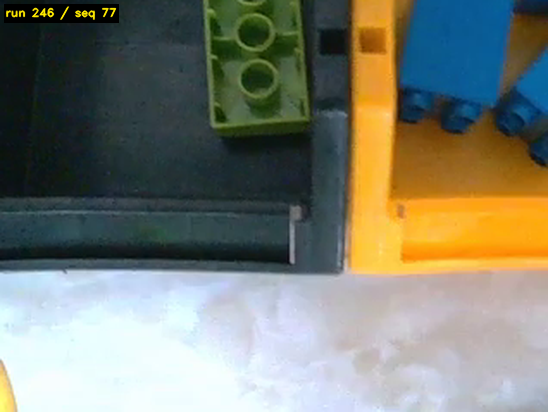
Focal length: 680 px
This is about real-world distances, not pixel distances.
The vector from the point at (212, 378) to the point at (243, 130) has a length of 8 centimeters.
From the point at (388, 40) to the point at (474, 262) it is 8 centimeters.
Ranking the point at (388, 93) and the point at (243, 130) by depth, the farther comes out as the point at (243, 130).
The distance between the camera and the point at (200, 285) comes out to 24 centimeters.
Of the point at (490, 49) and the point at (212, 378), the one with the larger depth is the point at (212, 378).
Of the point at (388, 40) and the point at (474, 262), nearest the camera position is the point at (388, 40).
